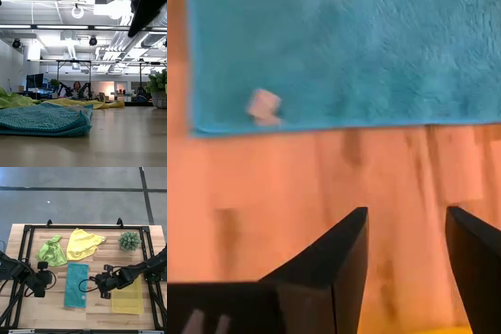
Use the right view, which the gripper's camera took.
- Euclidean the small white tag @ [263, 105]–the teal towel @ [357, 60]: 9 cm.
